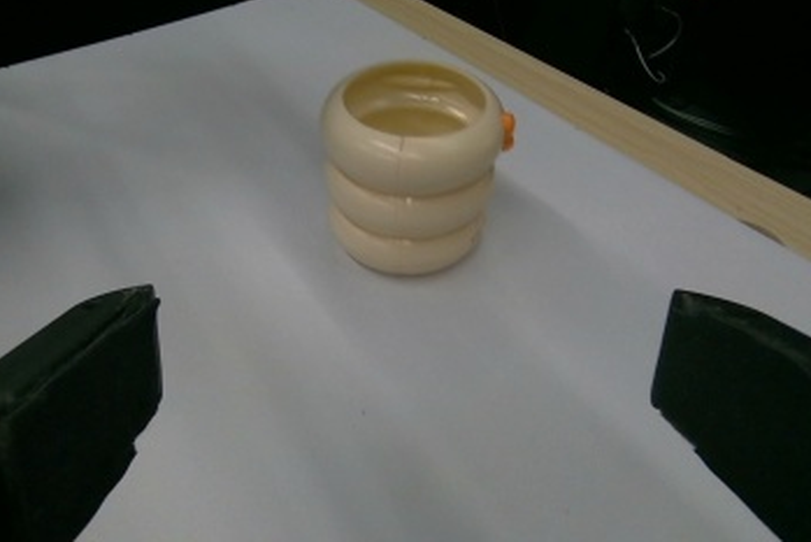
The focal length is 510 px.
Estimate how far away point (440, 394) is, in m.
0.267
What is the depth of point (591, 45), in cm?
131.6
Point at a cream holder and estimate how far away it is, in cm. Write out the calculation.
Position in the image: (414, 119)
Endpoints: (417, 61), (417, 273)
Size in the image = 273 - 61 = 212 px
Physical size ≈ 12.7 cm
Depth = focal length · physical size / size in the image = 510 · 12.7 / 212 = 30.6 cm
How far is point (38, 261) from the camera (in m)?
0.337
